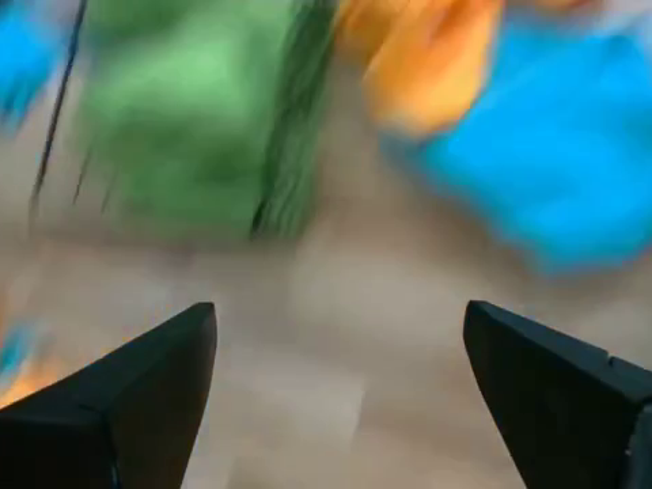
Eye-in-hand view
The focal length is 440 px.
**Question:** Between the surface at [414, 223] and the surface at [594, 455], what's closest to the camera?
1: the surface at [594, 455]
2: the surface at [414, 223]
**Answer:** 1

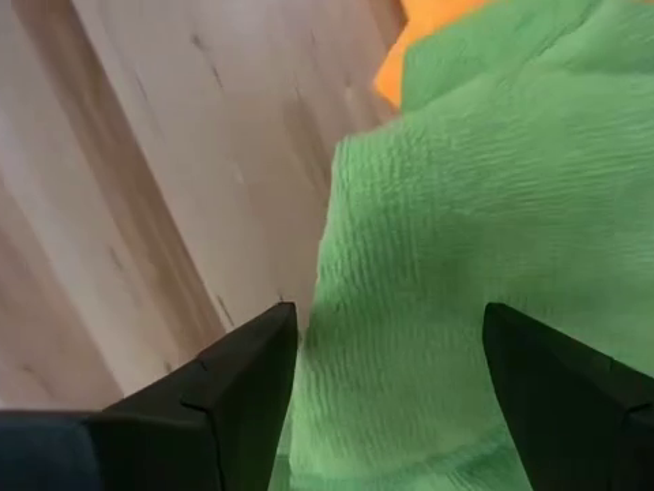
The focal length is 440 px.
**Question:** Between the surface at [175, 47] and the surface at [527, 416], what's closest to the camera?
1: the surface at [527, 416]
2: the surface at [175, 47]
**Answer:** 1

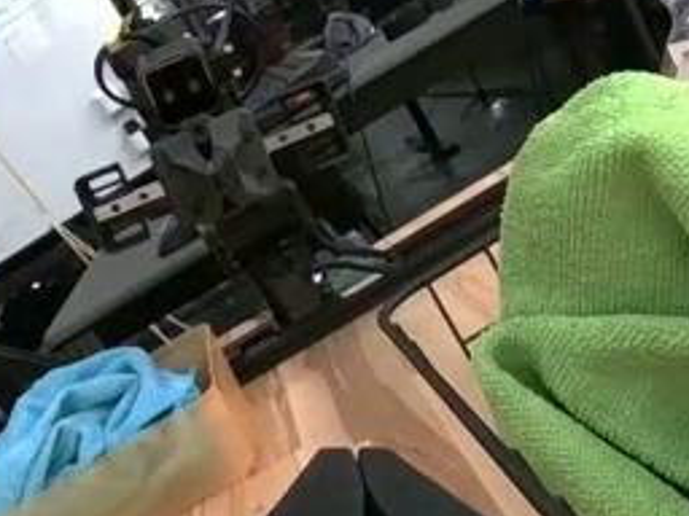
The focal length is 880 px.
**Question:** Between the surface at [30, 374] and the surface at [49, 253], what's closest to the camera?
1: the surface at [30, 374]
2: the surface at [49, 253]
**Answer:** 1

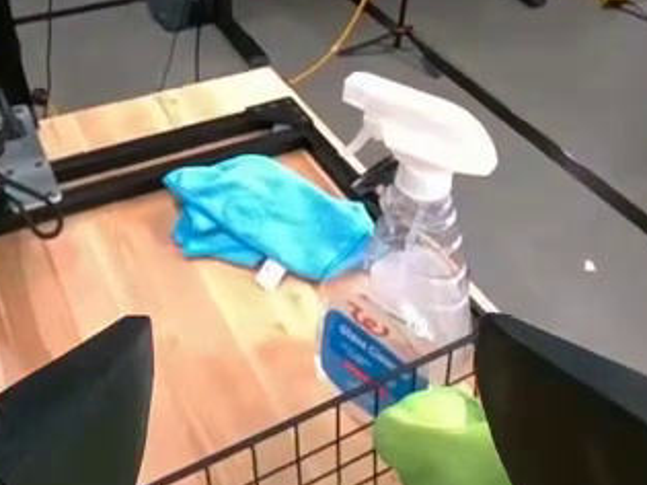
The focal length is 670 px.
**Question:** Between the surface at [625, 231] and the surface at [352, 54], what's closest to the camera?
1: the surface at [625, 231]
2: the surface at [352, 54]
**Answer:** 1

